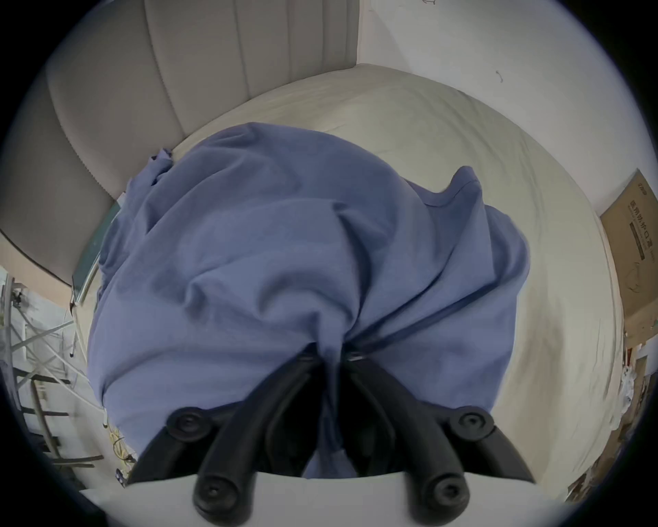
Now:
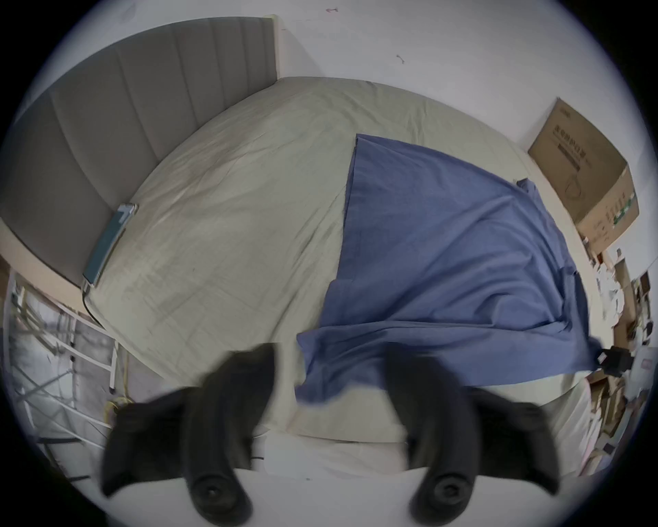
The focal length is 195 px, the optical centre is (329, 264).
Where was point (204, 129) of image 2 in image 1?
[256, 102]
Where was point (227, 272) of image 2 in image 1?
hidden
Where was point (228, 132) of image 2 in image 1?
[287, 112]
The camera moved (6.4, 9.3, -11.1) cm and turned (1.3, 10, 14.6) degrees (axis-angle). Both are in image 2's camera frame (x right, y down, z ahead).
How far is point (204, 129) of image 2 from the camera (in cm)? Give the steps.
Same point in image 1: (256, 102)
Lens distortion: too large to triangulate
Estimated depth ≈ 35.0 cm
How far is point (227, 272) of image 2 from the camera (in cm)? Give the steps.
Same point in image 1: hidden, so can't triangulate
Estimated depth ≈ 18.5 cm
